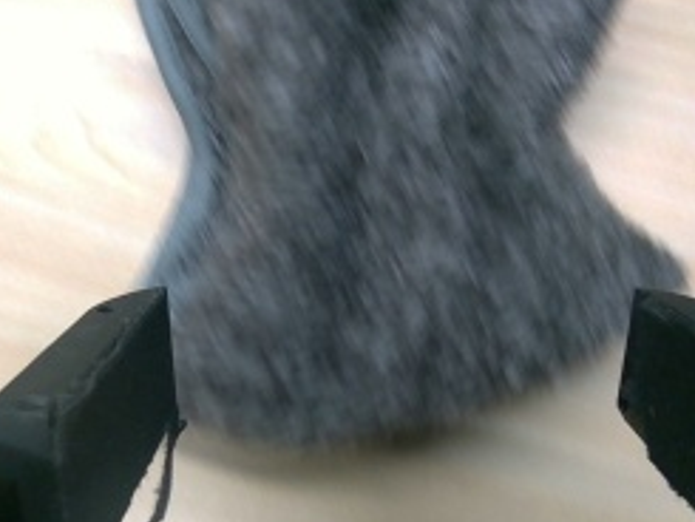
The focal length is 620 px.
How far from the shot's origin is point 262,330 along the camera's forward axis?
145 mm

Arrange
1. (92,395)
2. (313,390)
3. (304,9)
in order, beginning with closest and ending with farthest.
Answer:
(92,395)
(313,390)
(304,9)

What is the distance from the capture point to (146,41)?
0.599ft

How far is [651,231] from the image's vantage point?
0.170 metres

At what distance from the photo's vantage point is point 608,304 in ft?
0.509

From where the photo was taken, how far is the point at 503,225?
0.158 m

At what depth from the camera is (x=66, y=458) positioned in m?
0.063

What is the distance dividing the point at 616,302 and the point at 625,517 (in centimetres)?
5.2

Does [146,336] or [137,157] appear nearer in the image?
[146,336]

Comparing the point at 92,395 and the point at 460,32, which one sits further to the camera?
the point at 460,32

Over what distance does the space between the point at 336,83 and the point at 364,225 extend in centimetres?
3.9

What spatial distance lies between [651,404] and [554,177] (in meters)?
0.087

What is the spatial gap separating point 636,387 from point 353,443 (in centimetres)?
7.6

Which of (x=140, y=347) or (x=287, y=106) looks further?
(x=287, y=106)

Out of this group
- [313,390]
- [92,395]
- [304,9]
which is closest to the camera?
[92,395]

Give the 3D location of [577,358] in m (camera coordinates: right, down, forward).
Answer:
(0.058, 0.025, 0.155)

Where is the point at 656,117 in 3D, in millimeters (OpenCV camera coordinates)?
(90, -42, 181)

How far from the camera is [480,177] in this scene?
0.160 m

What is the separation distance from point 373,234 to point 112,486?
9.4 cm

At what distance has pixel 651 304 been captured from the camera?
0.089 metres

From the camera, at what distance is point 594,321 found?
0.155 meters

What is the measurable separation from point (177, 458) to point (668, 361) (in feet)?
0.364

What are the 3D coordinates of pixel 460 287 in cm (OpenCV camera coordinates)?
(2.8, 0.7, 15.2)
